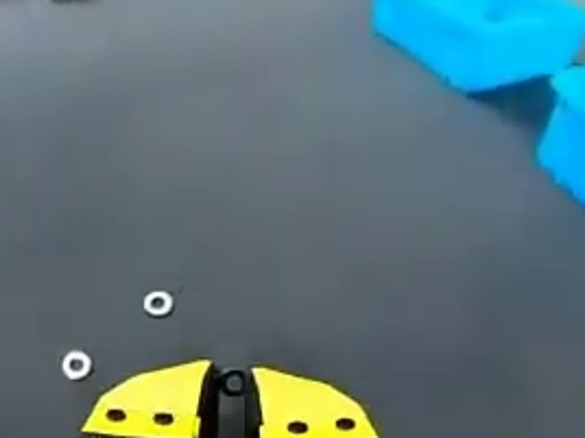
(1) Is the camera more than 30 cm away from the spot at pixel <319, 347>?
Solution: nope
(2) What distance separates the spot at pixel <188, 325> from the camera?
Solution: 15.4 cm
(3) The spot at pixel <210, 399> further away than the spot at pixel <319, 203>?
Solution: nope
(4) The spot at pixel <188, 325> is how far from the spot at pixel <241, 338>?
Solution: 1.9 cm
